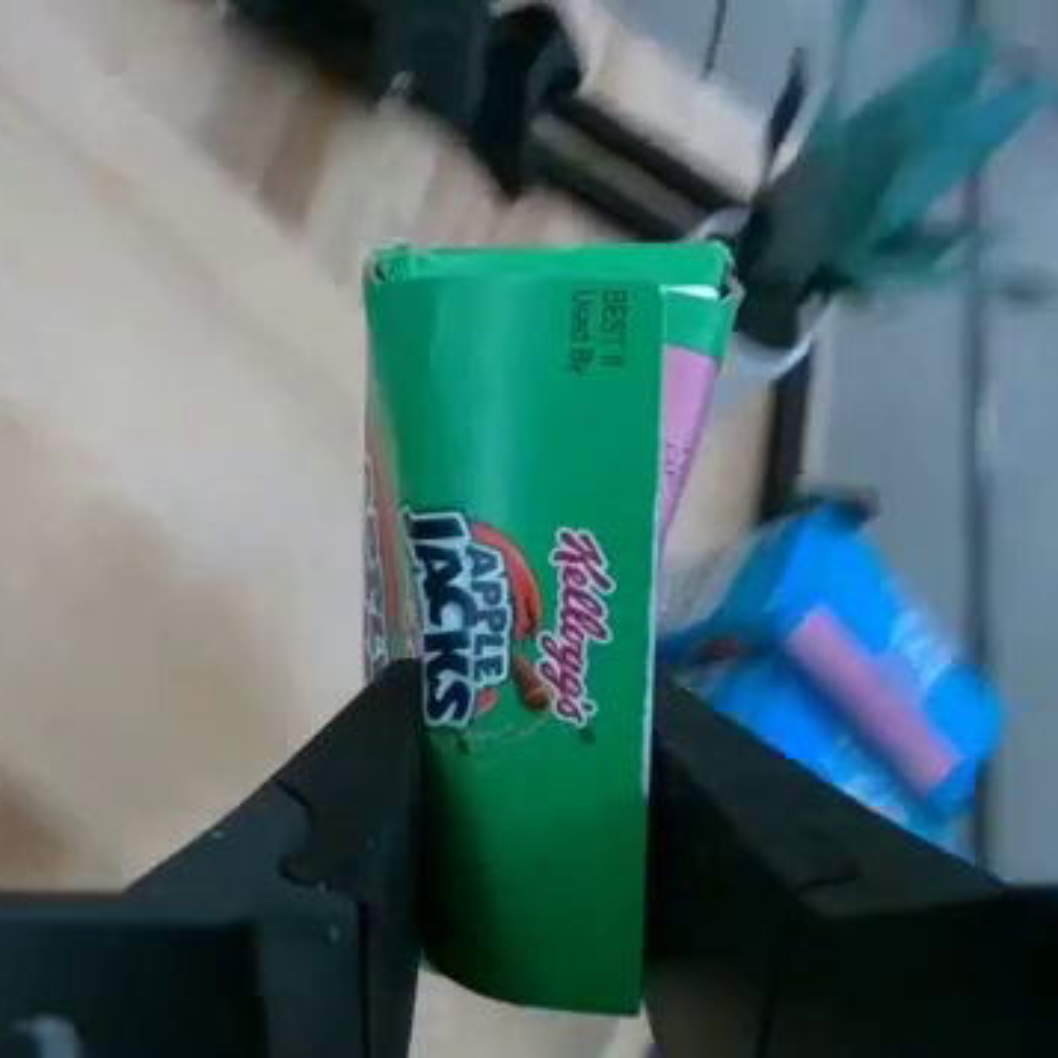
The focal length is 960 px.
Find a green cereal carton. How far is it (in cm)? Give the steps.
Pixel: (534, 342)
Edges: (549, 250), (549, 1006)
Size in pixels = 1006 - 250 = 756 px
Real size ~ 6.8 cm
Depth = focal length * real size / size in pixels = 960 * 6.8 / 756 = 8.6 cm
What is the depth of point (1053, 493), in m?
2.387
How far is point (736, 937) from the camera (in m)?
0.068
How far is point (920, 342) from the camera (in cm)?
235.6
